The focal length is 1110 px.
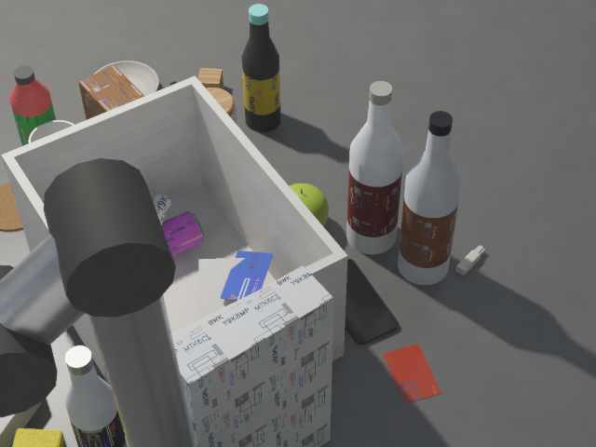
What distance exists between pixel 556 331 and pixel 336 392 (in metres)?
0.331

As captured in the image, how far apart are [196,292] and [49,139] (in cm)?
30.6

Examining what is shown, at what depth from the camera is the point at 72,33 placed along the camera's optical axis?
2.025 meters

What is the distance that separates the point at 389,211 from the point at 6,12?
2.932ft

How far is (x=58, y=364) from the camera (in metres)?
1.552

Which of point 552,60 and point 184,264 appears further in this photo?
point 552,60

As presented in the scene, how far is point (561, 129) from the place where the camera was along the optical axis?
185.1 centimetres

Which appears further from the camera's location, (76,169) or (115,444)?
(115,444)

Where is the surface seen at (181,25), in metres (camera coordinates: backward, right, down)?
(-2.037, -0.214, -0.363)

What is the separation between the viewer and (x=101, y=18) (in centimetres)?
205.3

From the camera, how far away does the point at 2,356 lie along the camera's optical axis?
79.8 cm

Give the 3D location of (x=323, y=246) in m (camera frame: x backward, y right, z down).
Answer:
(-1.416, 0.033, 0.029)

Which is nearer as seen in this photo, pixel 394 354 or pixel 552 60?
pixel 394 354

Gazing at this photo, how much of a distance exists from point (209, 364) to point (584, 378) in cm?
60.5

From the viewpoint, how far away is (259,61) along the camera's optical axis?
1742 mm

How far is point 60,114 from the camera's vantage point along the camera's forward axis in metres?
1.885

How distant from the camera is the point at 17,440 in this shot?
56.68 inches

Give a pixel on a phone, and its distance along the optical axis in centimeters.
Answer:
[365,308], 160.1 centimeters
